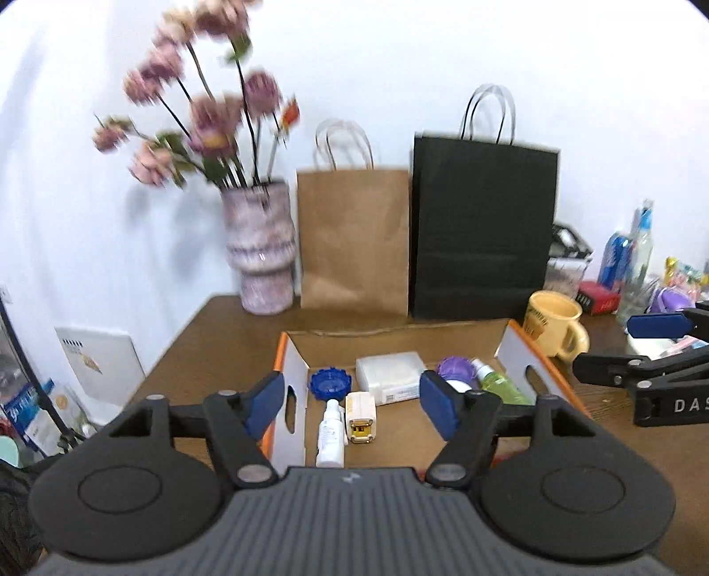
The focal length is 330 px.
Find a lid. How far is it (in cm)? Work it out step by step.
Location: (328, 383)
Opposite edges: (310, 383), (351, 384)
Apparent span = √((351 - 310)² + (384 - 383)²) = 41 px
Physical span ≈ 5.3 cm
Distance = focal length · physical span / apparent span = 330 · 5.3 / 41 = 42.7 cm
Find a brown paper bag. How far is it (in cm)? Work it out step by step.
Location: (353, 215)
Opposite edges: (298, 218), (409, 218)
Apparent span = 409 - 298 = 111 px
Physical span ≈ 20.6 cm
Distance = focal length · physical span / apparent span = 330 · 20.6 / 111 = 61.2 cm
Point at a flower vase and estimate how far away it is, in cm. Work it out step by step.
Location: (262, 248)
Opposite edges: (227, 253), (296, 245)
Apparent span = √((296 - 227)² + (253 - 245)²) = 69 px
Physical span ≈ 12.7 cm
Distance = focal length · physical span / apparent span = 330 · 12.7 / 69 = 60.7 cm
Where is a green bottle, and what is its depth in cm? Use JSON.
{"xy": [491, 380], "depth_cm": 40.2}
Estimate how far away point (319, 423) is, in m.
0.381
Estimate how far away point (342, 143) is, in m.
0.577
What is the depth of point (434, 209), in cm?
52.2
